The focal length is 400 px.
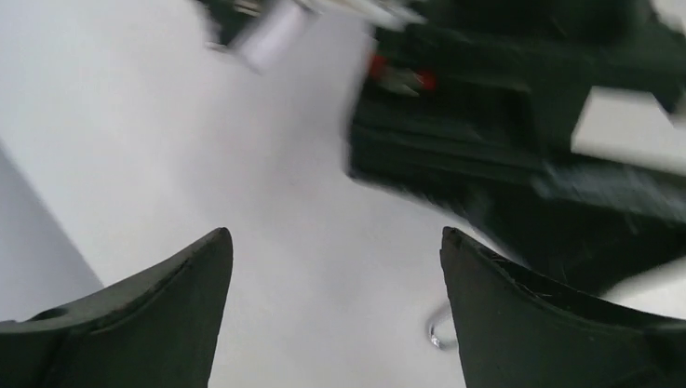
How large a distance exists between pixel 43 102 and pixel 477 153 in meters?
0.496

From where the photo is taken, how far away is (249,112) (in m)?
0.307

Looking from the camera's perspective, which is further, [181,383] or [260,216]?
[260,216]

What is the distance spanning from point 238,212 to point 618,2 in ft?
0.903

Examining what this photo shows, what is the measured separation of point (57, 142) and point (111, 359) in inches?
17.86

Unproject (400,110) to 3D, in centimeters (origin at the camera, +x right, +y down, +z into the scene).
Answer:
(1.7, -2.4, 11.7)

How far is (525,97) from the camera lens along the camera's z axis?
0.113 meters

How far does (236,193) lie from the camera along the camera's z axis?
0.319 m

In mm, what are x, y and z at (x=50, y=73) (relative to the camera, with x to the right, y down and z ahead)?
(-314, -130, 422)

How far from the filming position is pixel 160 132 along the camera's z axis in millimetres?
353

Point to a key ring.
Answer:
(441, 332)

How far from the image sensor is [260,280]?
317 millimetres

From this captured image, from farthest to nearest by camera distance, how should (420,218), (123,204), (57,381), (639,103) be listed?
(123,204) > (420,218) > (639,103) > (57,381)

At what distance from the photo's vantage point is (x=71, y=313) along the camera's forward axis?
73 millimetres

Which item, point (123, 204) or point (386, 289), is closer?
point (386, 289)

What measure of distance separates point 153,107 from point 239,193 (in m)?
0.123

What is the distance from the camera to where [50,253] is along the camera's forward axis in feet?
1.530

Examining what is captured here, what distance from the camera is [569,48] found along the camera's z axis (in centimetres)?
10.5
